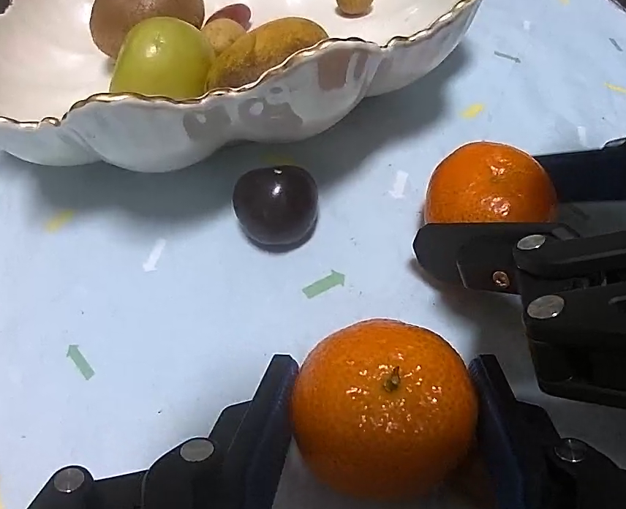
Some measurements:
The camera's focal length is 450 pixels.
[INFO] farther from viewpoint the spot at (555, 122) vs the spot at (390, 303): The spot at (555, 122).
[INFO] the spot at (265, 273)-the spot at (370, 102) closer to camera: The spot at (265, 273).
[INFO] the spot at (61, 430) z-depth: 124 mm.
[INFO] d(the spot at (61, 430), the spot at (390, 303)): 119 mm.
